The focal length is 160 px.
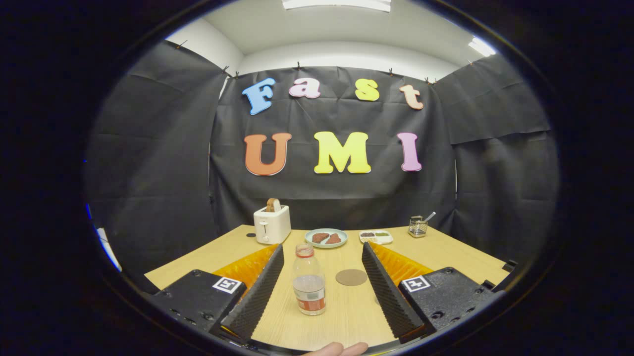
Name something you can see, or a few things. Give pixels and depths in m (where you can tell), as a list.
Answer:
- small wire holder (417, 226)
- small white tray (376, 237): 0.699 m
- pale round plate (326, 238): 0.733 m
- round brown coaster (351, 277): 0.402 m
- white toaster (271, 224): 0.631 m
- bottle (309, 279): 0.226 m

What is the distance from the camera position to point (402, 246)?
58.3cm

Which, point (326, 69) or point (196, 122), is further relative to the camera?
point (326, 69)

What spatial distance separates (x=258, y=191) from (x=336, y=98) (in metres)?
0.893

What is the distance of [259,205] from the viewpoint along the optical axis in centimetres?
94.0

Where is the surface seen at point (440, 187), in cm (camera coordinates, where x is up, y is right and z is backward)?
(-2.4, 85.4, -94.7)

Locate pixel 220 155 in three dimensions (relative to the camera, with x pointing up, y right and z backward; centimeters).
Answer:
(22.0, -67.7, -91.6)

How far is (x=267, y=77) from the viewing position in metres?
0.989

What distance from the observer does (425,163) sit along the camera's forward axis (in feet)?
3.147

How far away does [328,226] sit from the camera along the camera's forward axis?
930 millimetres

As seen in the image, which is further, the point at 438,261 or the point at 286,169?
the point at 286,169

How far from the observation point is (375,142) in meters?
0.975

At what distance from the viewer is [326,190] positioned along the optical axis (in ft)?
3.095

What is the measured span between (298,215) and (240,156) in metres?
0.574

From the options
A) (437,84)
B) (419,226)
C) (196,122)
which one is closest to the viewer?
(419,226)

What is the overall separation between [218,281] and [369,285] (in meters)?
0.428

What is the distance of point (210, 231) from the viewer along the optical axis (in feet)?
2.804

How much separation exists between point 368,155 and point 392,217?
1.579 ft
